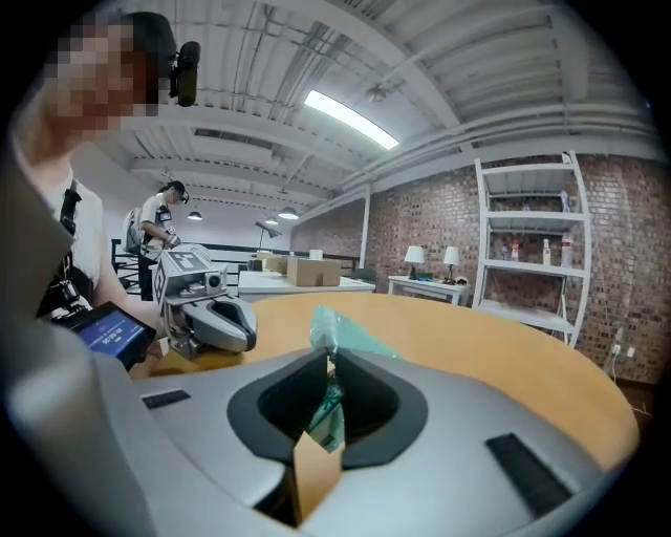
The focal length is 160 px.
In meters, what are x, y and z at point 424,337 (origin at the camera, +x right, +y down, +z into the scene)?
(0.220, 0.169, 0.336)

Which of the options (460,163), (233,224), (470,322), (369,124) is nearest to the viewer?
(470,322)

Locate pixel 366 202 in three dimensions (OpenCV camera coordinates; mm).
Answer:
(678, -1343, 3106)

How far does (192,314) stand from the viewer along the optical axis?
0.143m

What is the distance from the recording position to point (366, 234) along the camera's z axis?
3132mm

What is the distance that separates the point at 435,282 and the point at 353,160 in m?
2.512

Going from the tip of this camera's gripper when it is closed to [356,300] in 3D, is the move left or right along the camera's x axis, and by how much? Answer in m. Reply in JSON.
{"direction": "right", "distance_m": 0.102}

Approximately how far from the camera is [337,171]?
321.1 cm

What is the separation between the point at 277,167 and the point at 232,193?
7.372ft

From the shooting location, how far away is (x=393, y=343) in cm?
30.8

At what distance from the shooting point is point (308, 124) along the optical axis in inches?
73.92

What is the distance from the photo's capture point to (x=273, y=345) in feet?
0.843

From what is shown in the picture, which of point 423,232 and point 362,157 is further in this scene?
point 362,157

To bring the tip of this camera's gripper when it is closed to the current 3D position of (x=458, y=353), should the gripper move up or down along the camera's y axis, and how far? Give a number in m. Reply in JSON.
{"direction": "down", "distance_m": 0.126}

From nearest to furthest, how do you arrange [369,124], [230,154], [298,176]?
[369,124] < [230,154] < [298,176]

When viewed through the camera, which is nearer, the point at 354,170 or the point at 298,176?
the point at 354,170

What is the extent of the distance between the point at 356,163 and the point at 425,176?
1265 millimetres

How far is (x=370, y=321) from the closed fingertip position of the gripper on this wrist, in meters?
0.350

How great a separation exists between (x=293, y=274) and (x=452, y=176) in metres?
2.420

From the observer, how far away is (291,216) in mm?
3783

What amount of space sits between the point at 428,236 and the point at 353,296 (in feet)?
6.395

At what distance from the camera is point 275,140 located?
190.6 cm

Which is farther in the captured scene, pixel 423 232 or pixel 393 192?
pixel 393 192

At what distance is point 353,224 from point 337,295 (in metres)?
3.079

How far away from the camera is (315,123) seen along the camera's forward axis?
6.085ft

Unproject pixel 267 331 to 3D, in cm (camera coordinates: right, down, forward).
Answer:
(-13.9, 13.5, 30.7)

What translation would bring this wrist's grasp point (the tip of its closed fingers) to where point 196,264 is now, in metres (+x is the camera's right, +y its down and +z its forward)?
(-0.201, -0.058, 0.090)
